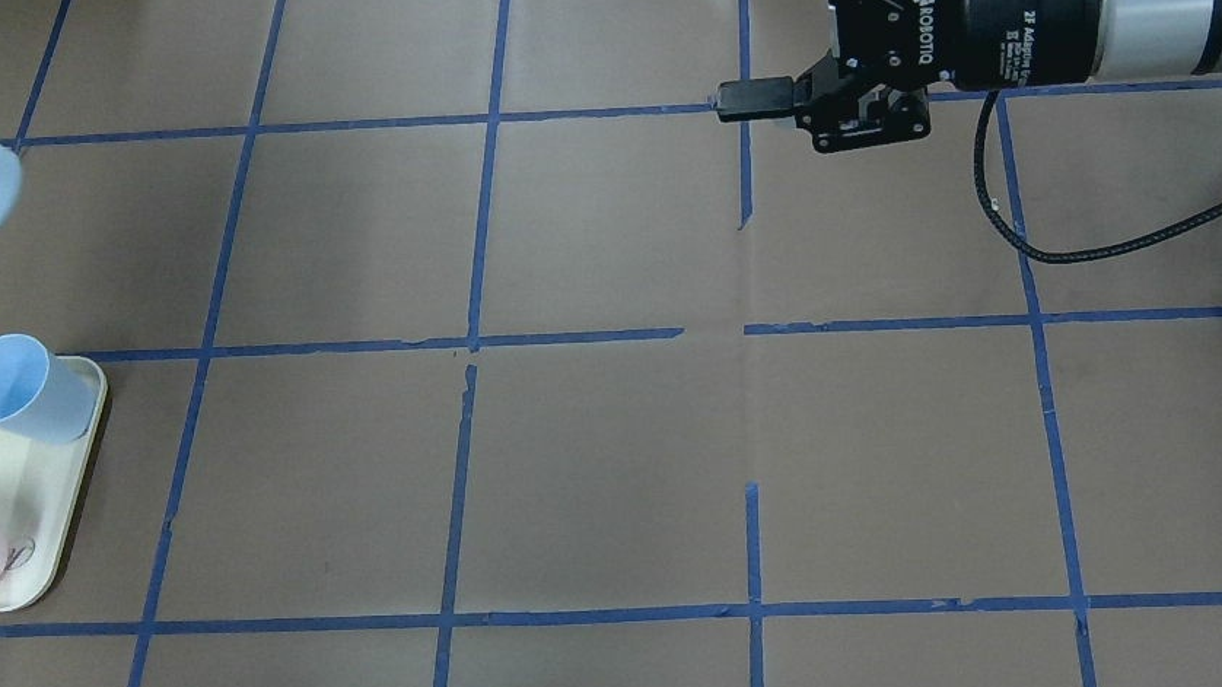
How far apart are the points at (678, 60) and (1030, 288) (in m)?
0.406
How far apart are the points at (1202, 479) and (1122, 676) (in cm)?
17.2
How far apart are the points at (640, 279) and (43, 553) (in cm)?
53.5
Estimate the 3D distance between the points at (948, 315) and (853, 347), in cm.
8.7
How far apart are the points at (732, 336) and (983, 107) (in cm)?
33.5
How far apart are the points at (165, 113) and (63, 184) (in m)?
0.116
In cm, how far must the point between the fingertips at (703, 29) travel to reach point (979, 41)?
12.7
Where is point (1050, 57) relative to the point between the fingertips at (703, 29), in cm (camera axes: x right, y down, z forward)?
14.7, 2.6, -4.5
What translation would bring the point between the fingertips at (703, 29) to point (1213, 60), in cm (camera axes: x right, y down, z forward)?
21.4, 2.8, -4.7
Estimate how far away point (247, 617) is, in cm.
80.4
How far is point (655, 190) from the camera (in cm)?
94.8
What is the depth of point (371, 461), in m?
0.855
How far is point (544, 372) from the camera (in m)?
0.876
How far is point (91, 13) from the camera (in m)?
1.087
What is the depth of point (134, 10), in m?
1.084
